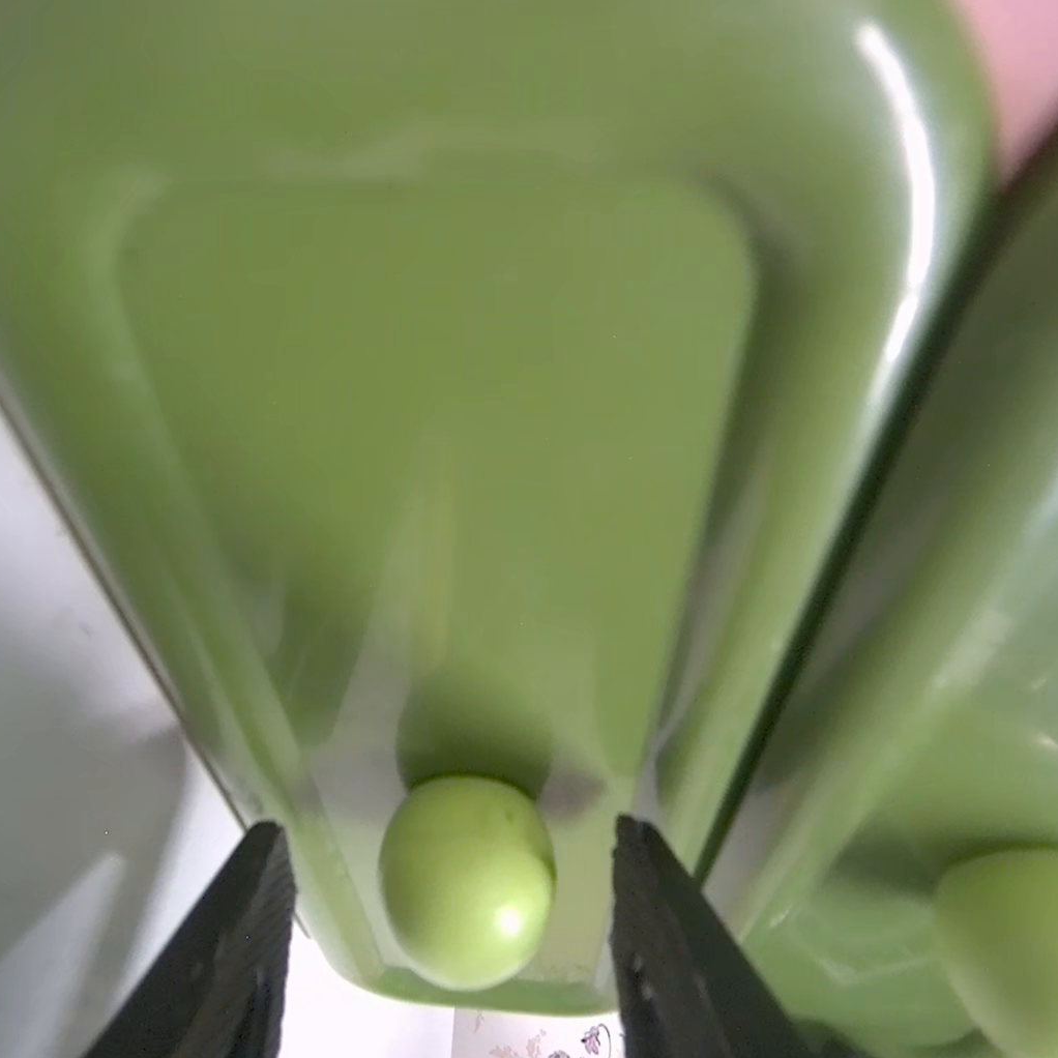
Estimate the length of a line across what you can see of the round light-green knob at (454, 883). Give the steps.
Physical span ≈ 2.3 cm
Edges: (380, 883), (554, 883)
Span in pixels = 554 - 380 = 174 px
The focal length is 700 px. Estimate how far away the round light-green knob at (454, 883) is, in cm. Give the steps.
Distance = focal length · physical span / span in pixels = 700 · 2.3 / 174 = 9.3 cm
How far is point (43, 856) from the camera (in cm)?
7.0
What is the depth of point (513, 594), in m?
0.076
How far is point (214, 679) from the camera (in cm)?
8.8
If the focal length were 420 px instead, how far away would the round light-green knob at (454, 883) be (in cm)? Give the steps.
Distance = focal length · physical span / span in pixels = 420 · 2.3 / 174 = 5.6 cm
